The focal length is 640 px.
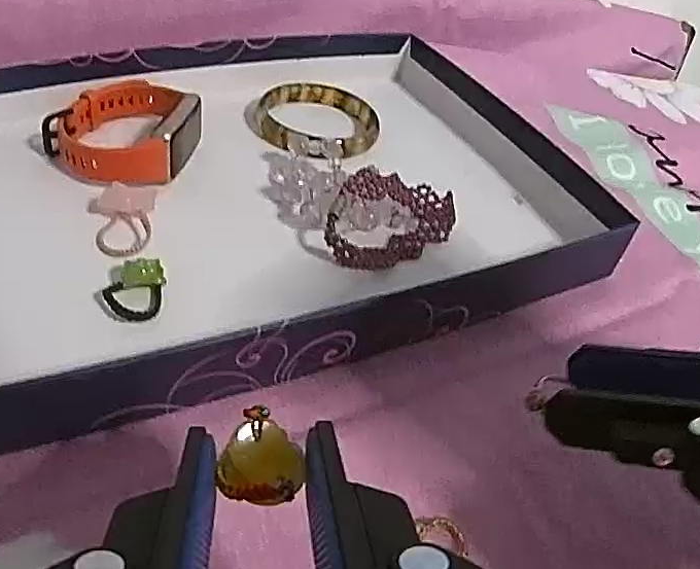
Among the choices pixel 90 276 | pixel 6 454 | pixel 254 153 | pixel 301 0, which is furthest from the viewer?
pixel 301 0

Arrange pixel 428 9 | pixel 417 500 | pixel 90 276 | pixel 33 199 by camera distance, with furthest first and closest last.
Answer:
1. pixel 428 9
2. pixel 33 199
3. pixel 90 276
4. pixel 417 500

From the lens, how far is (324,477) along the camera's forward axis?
103 mm

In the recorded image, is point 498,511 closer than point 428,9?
Yes

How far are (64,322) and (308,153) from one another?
5.59 inches

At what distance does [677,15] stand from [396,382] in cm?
65.1

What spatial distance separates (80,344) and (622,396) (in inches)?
6.44

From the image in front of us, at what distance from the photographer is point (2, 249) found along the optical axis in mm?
208

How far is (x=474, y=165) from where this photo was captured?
321 mm

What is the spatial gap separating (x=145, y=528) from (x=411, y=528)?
0.041 m

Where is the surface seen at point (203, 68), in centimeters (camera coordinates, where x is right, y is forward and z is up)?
(-7.3, 30.7, 11.2)

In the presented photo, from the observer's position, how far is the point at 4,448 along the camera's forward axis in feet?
0.499

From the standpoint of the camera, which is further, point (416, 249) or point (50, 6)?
point (50, 6)

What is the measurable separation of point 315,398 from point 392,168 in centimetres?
14.3

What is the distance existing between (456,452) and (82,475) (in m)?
0.112

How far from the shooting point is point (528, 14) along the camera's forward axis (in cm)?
49.2

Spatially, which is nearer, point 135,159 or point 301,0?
point 135,159

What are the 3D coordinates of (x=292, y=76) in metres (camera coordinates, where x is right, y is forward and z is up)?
(-0.029, 0.334, 0.114)

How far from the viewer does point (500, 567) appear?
0.166 metres

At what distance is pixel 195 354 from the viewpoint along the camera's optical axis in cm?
16.3

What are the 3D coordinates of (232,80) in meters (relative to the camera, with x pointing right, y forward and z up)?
(-0.060, 0.316, 0.107)

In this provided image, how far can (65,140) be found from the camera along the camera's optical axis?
0.777 ft

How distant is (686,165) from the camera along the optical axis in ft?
1.241
